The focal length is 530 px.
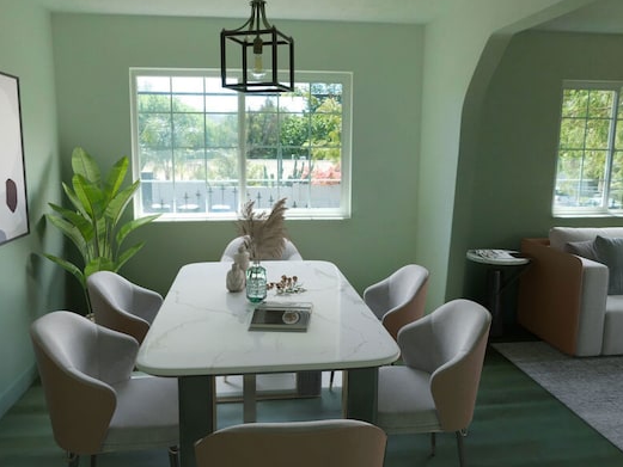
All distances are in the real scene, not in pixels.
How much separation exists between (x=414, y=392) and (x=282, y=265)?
129 centimetres

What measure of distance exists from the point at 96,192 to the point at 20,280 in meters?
0.80

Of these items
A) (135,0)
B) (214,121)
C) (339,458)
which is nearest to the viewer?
(339,458)

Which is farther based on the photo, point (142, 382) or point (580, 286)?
point (580, 286)

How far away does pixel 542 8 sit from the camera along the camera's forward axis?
2.86m

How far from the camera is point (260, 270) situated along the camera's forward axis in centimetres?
258

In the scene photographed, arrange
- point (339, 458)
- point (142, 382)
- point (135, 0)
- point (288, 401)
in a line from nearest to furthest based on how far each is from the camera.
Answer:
point (339, 458) → point (142, 382) → point (288, 401) → point (135, 0)

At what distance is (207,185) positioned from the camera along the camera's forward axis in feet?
15.3

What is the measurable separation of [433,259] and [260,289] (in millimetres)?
2407

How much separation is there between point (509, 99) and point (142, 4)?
3.03 m

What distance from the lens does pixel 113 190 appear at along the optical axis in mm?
3957

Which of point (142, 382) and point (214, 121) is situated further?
point (214, 121)

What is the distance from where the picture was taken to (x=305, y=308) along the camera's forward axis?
235cm

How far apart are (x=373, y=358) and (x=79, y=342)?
49.9 inches

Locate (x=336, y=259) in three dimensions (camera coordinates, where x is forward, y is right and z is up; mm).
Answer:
(4828, 225, -238)

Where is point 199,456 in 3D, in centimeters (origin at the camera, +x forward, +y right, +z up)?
(141, -30, -59)

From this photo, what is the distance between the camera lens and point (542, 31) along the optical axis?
4489 mm

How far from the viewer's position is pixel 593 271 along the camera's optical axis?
3.79 meters

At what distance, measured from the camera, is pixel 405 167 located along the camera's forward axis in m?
4.83

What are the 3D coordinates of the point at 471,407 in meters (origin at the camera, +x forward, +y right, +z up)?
(2.19, 0.65, -0.71)

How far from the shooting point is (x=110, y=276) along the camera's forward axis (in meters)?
2.93

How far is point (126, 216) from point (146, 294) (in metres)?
1.65
